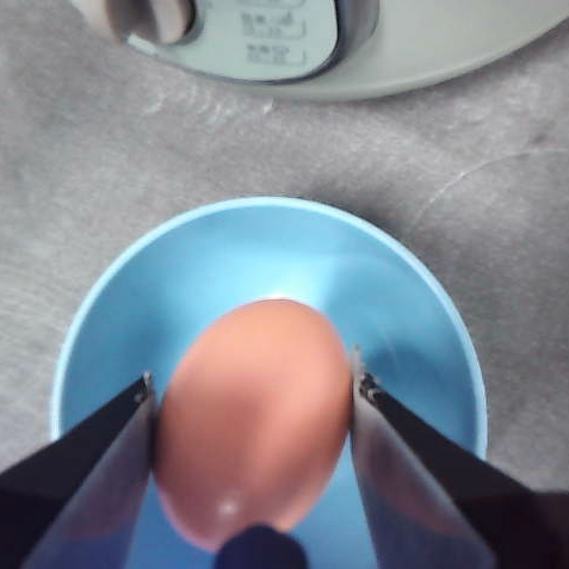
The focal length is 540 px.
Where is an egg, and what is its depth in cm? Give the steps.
Pixel: (255, 410)
Edge pixels: (202, 548), (300, 303)
Size in pixels = √((300 − 202)² + (548 − 303)²) = 264 px
Physical size ≈ 5.8 cm
Distance from the camera = focal length × physical size / size in pixels = 540 × 5.8 / 264 = 11.9 cm
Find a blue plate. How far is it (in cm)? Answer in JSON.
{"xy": [226, 255], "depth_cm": 18.4}
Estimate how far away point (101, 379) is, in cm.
17.3
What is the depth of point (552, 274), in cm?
19.6
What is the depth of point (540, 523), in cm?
6.2
